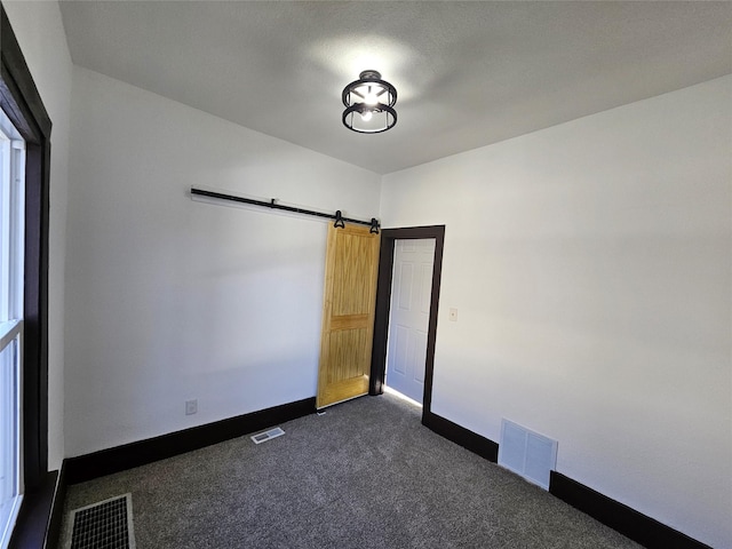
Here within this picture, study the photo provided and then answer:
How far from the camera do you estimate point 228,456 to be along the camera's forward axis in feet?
7.71

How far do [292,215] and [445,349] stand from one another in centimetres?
194

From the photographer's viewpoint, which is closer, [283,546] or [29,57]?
[29,57]

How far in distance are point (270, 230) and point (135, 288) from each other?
110 centimetres

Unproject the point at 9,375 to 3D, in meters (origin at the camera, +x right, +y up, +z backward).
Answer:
(-1.39, -0.39, -1.19)

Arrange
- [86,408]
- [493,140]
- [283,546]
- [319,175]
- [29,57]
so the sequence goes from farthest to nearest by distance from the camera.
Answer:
[319,175], [493,140], [86,408], [283,546], [29,57]

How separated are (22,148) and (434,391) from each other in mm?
3168

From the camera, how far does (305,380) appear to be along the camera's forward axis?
10.2 feet

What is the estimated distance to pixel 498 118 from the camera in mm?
2189

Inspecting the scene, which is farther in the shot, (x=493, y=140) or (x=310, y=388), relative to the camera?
(x=310, y=388)

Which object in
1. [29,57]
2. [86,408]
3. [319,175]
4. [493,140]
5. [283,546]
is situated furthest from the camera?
[319,175]

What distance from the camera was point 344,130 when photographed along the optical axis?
2533 mm

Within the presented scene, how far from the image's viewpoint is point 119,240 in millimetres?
2053

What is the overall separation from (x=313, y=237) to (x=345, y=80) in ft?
5.00

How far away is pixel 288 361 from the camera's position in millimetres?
2980

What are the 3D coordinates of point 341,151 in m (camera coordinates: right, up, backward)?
(-0.24, 1.22, -3.01)

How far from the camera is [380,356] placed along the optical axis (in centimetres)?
371

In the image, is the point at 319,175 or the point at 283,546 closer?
the point at 283,546

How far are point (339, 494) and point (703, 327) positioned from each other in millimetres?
2359

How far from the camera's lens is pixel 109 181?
2008 mm

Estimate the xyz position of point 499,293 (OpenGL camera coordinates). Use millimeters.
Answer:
(1113, -158, -2543)

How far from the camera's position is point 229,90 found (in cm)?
204

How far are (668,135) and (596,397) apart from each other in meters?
1.66
